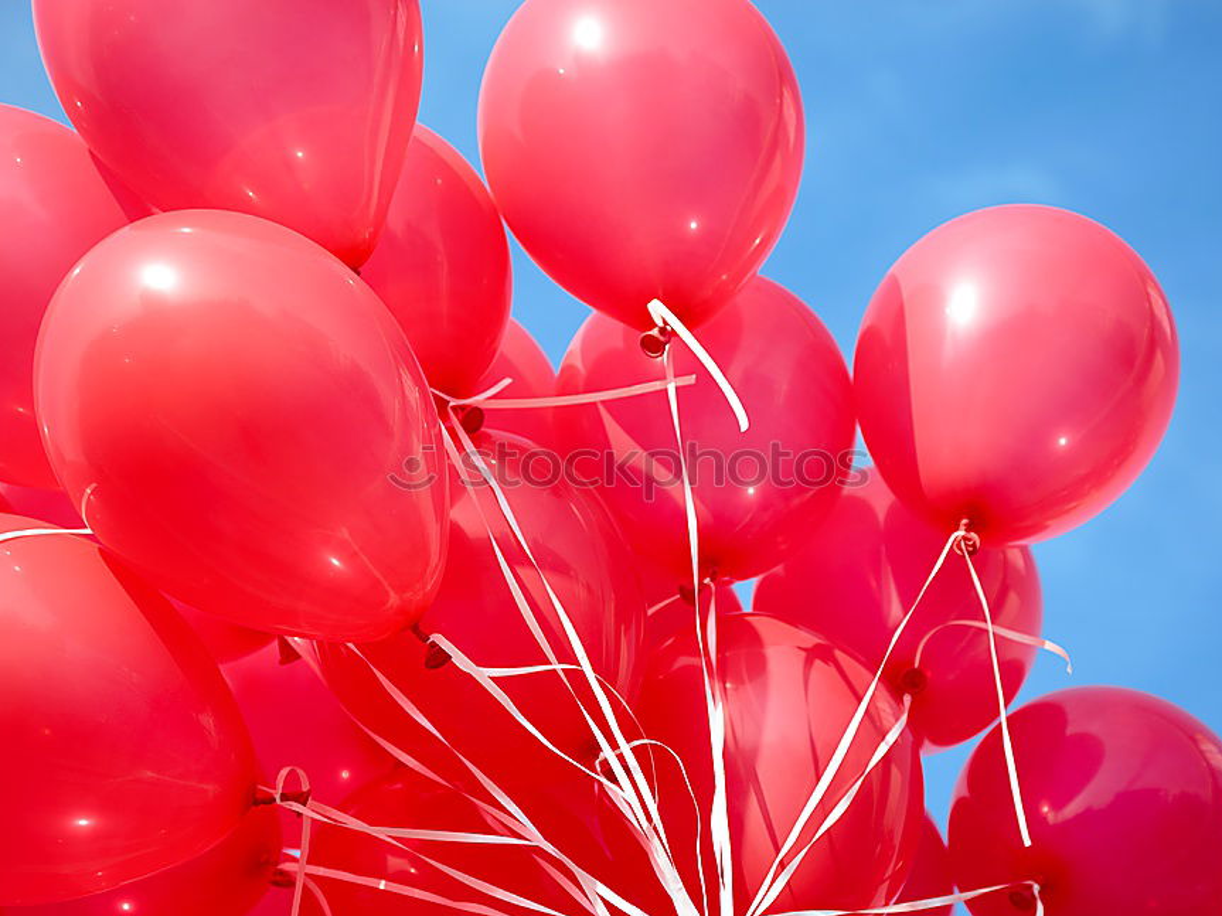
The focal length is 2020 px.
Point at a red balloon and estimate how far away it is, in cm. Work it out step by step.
Position in the image: (244, 426)
Edges: (95, 252), (409, 622)
Size in the image = √((409 - 95)² + (622 - 252)²) = 485 px
Physical size ≈ 30.0 cm
Depth = focal length · physical size / size in the image = 2020 · 30.0 / 485 = 124.9 cm
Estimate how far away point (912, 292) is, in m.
1.549
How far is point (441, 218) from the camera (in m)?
1.520
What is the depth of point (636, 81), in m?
1.407
